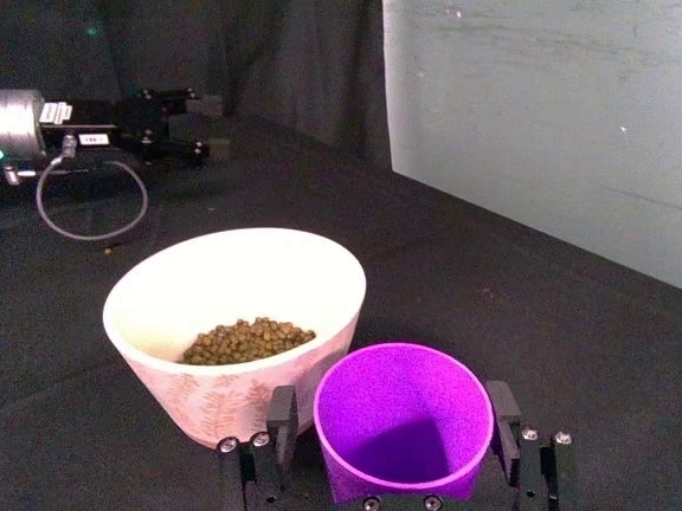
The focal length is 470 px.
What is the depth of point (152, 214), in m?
0.510
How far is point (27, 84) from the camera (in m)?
0.720
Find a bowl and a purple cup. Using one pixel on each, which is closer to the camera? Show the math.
Bowl: at (283, 275), depth: about 30.9 cm
Purple cup: at (401, 413), depth: about 16.8 cm
Depths: 16.8 < 30.9
Closer: purple cup
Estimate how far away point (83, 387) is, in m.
0.285
